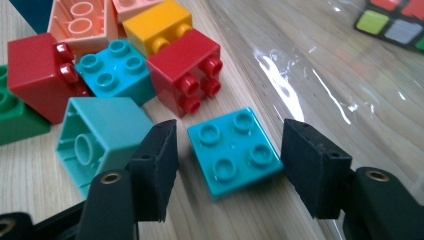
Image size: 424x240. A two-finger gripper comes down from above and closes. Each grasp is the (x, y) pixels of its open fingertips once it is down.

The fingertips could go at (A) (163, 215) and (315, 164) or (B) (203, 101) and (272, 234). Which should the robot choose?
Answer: A

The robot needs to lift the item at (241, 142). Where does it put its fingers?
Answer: [[175, 179], [281, 138]]

